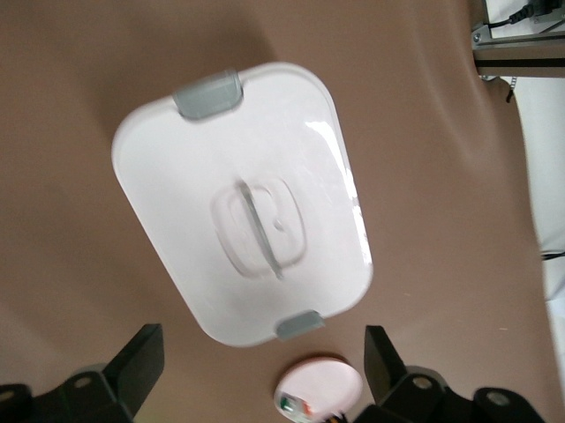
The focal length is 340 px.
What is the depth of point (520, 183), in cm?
62.2
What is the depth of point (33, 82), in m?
0.428
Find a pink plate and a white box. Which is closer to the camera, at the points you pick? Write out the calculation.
Pink plate: pixel (320, 381), depth: about 71.0 cm
White box: pixel (177, 211), depth: about 36.5 cm
Depths: 36.5 < 71.0
Answer: white box
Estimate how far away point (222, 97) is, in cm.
32.8
